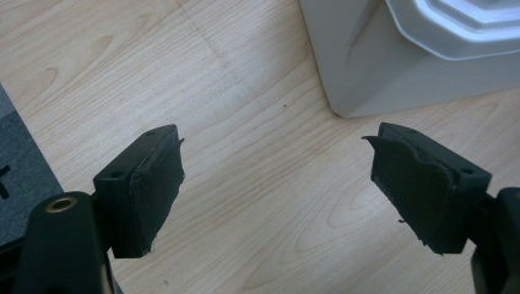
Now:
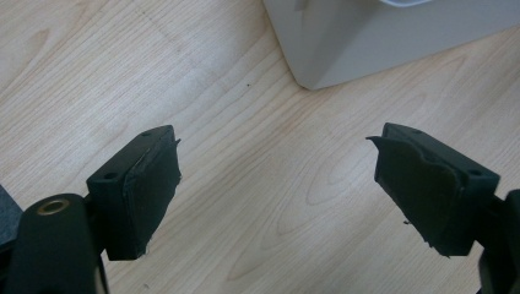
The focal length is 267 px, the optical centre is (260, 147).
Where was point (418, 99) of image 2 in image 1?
[446, 138]
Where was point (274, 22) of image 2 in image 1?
[316, 51]
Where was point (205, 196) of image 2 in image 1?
[232, 205]
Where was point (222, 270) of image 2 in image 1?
[239, 278]
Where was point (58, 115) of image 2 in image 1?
[109, 112]
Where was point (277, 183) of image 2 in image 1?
[302, 201]
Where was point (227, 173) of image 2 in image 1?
[255, 185]
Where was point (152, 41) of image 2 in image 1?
[202, 55]
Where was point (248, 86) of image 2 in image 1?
[284, 106]
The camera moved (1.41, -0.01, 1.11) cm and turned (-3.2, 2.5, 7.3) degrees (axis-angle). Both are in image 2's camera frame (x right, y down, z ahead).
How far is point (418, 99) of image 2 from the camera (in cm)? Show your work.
In image 1: (446, 138)
Lens distortion: small
With the camera's turn undone = (446, 138) rotated by (3.2, -2.5, -7.3) degrees = (427, 101)
Shift in x = 427 - 418 = 9 px, too small to triangulate
Depth: about 20.6 cm
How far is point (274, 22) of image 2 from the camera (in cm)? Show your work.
In image 1: (316, 51)
Lens distortion: small
With the camera's turn undone = (316, 51) rotated by (3.2, -2.5, -7.3) degrees = (291, 29)
Shift in x = 291 - 274 = 17 px
Pixels from centre = 291 - 260 = 31 px
Depth = (focal length * move right - pixels from centre * move ahead) / shift = (267 * 1.41 - 31 * 1.11) / 17 = (376.47 - 34.41) / 17 = 342.06 / 17 = 20.1 cm
